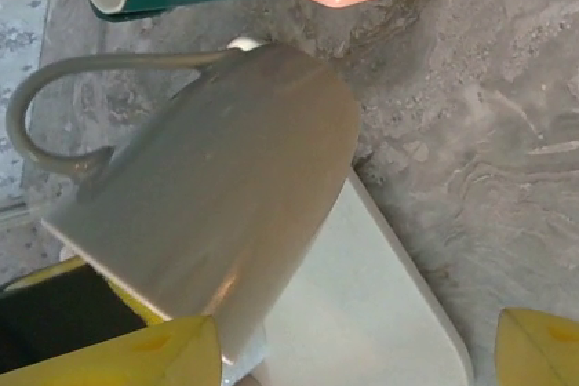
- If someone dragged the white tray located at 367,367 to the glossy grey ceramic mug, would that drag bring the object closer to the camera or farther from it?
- closer
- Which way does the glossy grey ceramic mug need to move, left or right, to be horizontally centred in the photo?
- right
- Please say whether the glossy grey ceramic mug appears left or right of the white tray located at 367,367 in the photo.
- left
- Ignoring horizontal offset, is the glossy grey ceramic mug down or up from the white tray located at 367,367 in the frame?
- up
